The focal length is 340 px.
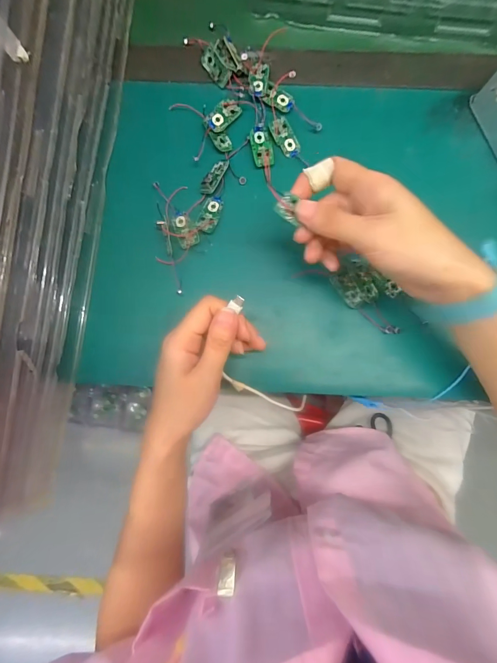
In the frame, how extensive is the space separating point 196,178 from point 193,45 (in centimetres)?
14.2

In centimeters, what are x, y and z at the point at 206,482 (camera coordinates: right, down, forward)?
(-5.9, 21.1, 48.0)

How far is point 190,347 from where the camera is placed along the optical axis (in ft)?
0.843

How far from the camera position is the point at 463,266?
21.8 cm

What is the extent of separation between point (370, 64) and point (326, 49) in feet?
0.156

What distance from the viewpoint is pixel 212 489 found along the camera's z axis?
471 mm

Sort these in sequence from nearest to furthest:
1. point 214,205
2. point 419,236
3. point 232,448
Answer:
point 419,236
point 214,205
point 232,448

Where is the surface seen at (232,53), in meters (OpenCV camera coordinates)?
(-0.015, -0.269, 0.332)

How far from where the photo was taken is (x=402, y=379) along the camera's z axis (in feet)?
1.036

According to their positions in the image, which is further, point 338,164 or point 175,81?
point 175,81

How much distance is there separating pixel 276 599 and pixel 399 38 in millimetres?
503

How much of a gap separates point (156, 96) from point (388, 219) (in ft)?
0.888

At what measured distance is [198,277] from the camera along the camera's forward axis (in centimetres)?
32.3

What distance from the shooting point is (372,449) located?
0.440 metres

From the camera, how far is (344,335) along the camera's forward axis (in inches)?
12.56

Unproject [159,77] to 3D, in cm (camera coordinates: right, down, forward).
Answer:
(-9.0, -25.5, 34.4)

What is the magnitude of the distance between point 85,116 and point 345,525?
0.401 meters

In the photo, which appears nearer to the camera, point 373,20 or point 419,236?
point 419,236

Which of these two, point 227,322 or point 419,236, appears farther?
point 227,322

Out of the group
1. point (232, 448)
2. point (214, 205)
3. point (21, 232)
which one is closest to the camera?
point (21, 232)

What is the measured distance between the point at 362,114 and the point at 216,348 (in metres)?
0.277

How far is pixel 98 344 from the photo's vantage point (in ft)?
1.094

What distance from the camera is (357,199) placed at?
9.48 inches
